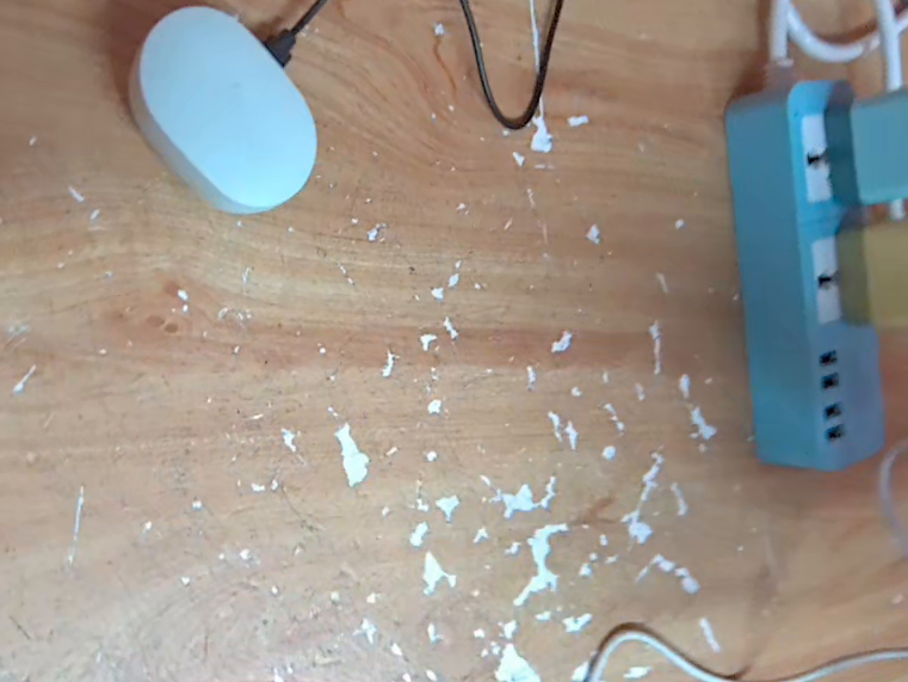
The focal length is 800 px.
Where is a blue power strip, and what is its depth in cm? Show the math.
Location: (819, 403)
Edge pixels: (787, 90), (824, 469)
Apparent span = sqrt((824 - 787)^2 + (469 - 90)^2) = 381 px
Real span: about 15.3 cm
Distance = focal length * real span / apparent span = 800 * 15.3 / 381 = 32.1 cm
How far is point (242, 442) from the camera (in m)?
0.263
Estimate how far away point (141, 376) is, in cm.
24.8
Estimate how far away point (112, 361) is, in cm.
24.4
